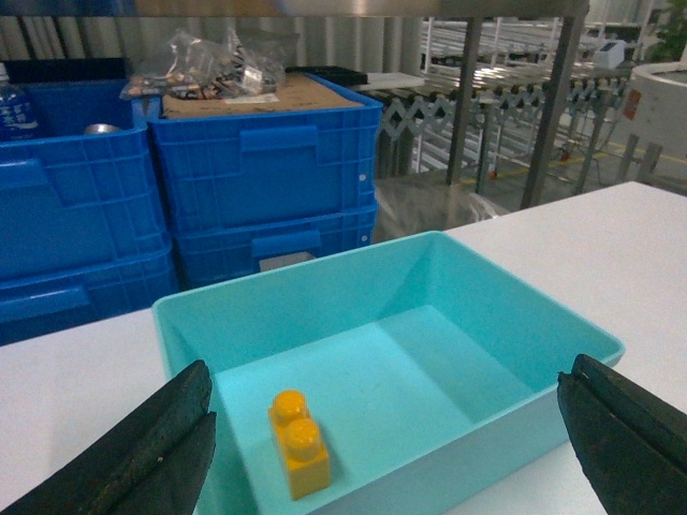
- depth of the orange-yellow two-stud brick at column 298, row 456 (millimeters): 300
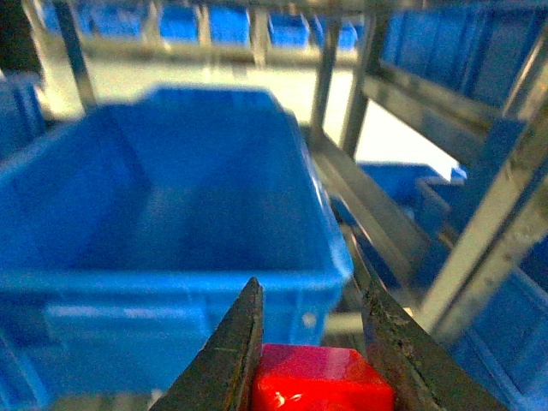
- depth of the surface at column 378, row 40 (millimeters): 879
